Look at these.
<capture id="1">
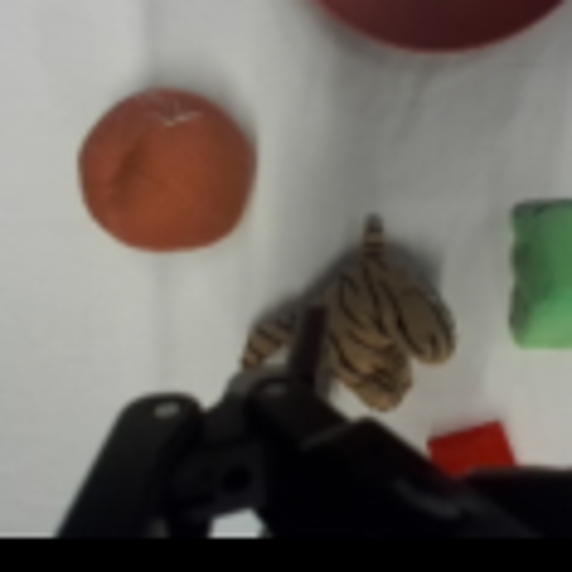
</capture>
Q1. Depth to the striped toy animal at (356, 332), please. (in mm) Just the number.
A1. 349

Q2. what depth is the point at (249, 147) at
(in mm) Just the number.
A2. 375

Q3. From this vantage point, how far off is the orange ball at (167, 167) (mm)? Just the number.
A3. 318

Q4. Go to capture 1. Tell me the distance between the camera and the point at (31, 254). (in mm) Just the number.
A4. 425

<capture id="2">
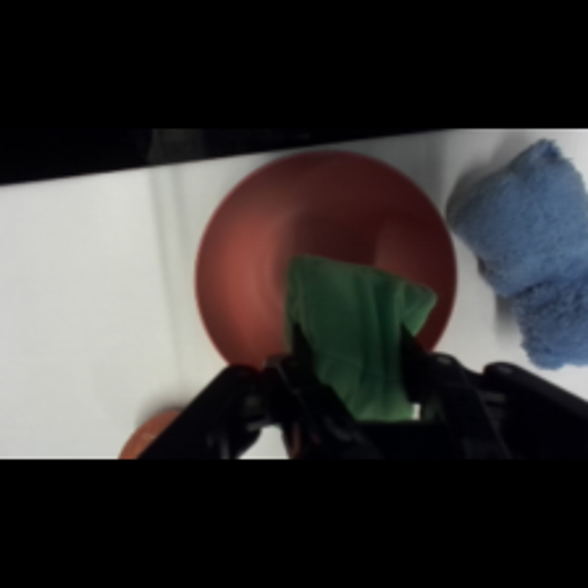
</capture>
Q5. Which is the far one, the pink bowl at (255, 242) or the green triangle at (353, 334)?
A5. pink bowl

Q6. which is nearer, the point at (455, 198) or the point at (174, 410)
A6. point at (455, 198)

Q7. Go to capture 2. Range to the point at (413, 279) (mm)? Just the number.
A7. 241

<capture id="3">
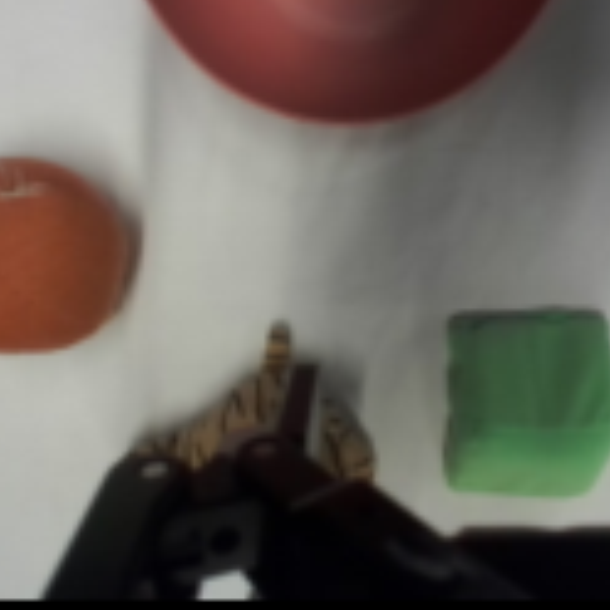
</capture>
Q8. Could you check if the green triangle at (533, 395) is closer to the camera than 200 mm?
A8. No.

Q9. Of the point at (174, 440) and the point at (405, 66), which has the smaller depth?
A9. point at (405, 66)

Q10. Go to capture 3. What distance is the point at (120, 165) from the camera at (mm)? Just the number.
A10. 321

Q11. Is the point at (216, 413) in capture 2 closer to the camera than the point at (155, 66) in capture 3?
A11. Yes.

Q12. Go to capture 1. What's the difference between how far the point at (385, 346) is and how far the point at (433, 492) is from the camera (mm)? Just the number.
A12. 275

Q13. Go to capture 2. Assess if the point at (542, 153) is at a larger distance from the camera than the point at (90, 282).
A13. No.

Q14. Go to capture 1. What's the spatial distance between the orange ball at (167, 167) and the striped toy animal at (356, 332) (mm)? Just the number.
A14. 140

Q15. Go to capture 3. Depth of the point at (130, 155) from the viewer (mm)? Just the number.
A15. 319

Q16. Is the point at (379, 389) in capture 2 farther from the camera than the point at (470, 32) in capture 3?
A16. No.

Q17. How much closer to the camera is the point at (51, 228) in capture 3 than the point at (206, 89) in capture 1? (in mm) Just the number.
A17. 95

